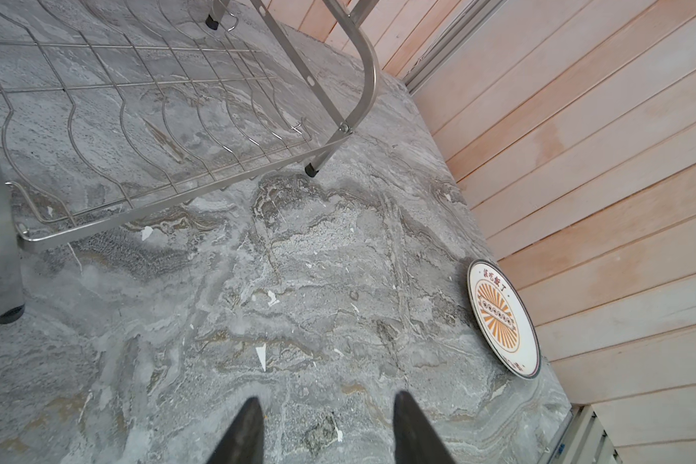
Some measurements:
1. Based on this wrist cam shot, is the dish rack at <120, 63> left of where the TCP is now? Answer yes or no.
yes
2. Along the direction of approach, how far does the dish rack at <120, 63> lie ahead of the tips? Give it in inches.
11.5 inches
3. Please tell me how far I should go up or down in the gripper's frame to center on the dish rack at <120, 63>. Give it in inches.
up by 2.4 inches
